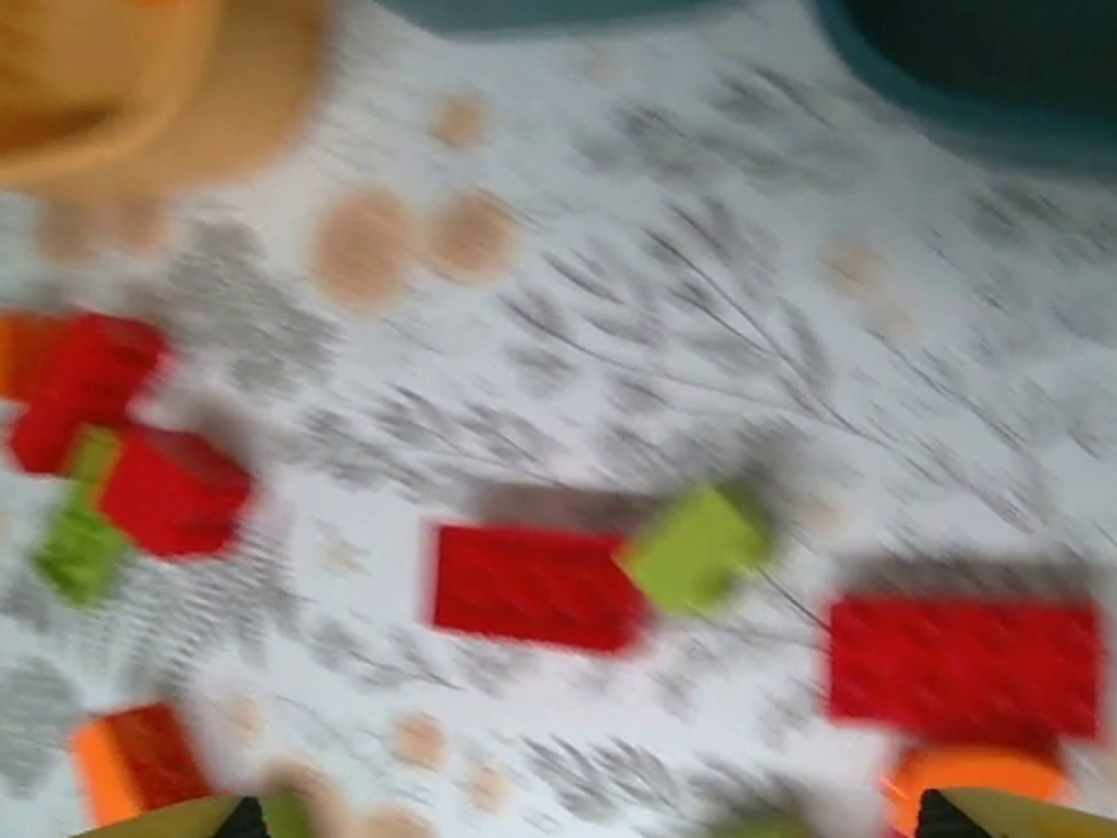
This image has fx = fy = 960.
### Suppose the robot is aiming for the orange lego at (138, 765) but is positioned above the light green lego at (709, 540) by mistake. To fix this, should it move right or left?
left

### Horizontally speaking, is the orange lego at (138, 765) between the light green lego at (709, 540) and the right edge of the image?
no

